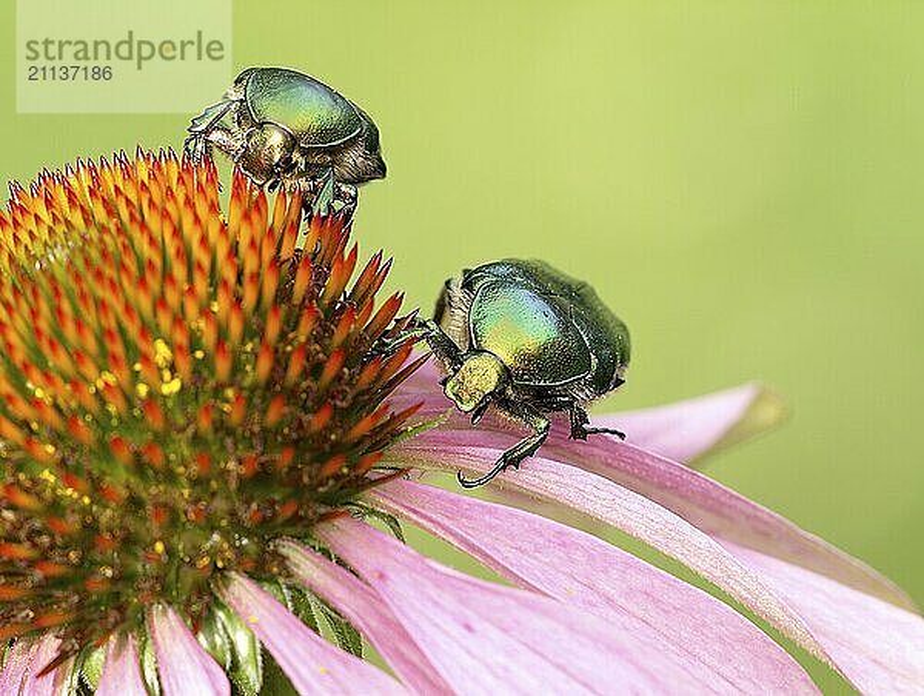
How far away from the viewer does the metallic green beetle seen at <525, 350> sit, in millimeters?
approx. 147 millimeters
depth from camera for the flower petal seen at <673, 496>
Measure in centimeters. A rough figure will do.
approx. 17 centimeters
